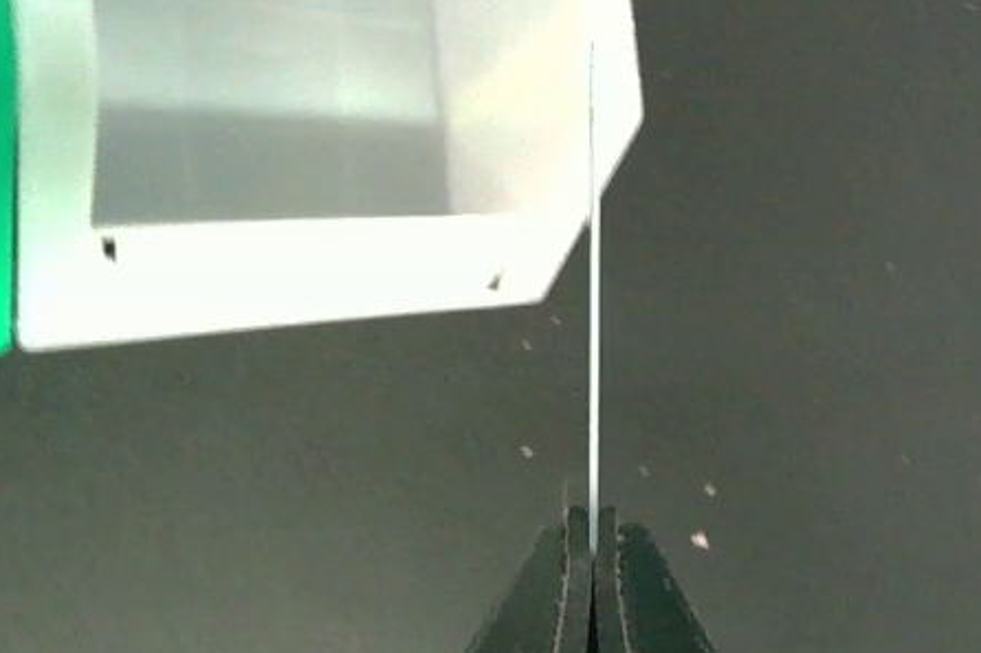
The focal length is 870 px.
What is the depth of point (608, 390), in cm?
28.5
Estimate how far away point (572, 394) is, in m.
0.276
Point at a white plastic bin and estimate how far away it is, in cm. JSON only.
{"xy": [300, 117], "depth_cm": 23.1}
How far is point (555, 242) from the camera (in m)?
0.224
